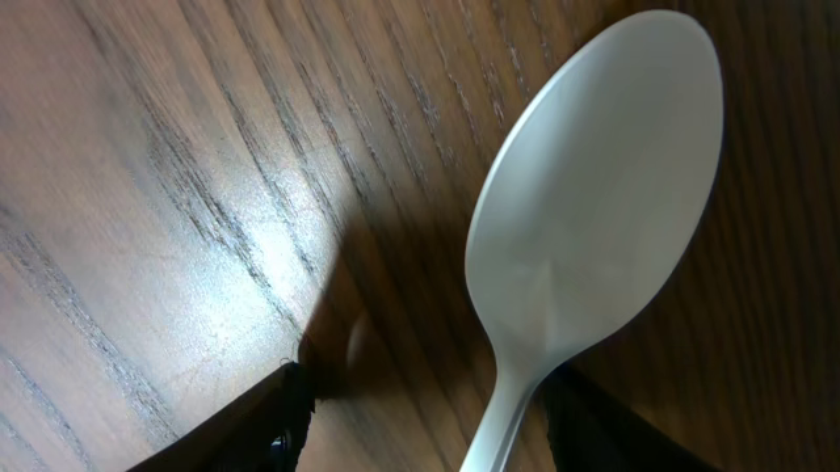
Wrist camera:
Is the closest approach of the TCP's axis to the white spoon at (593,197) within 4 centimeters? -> no
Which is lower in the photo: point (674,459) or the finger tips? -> point (674,459)
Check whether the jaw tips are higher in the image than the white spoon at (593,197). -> no
